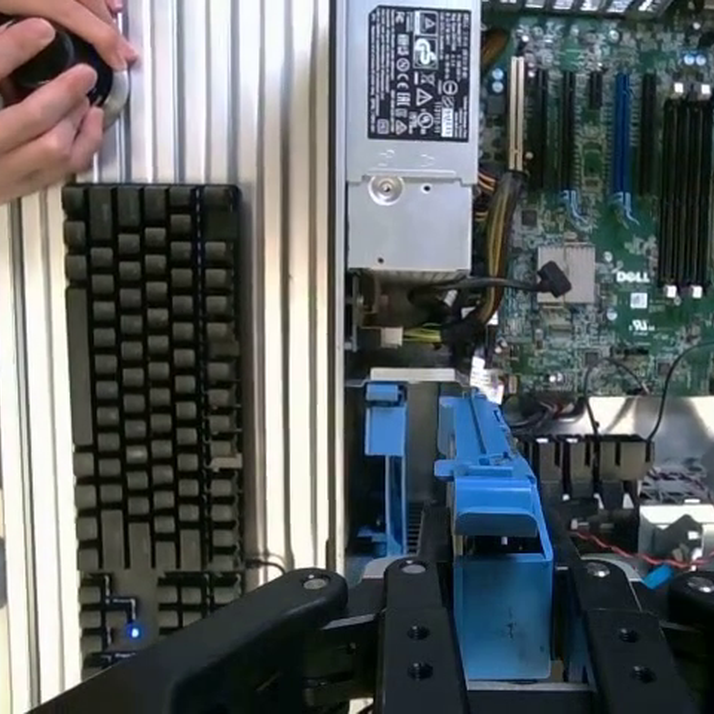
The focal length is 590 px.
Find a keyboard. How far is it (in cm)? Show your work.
Position in the image: (152, 261)
Opposite edges: (73, 430), (239, 428)
Size in the image = sqrt((239 - 73)**2 + (430 - 428)**2) = 166 px
Physical size ~ 12.1 cm
Depth = focal length * physical size / size in the image = 590 * 12.1 / 166 = 43.0 cm
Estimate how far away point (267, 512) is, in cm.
47.3
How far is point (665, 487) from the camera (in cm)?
42.7
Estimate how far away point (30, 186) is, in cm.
41.3
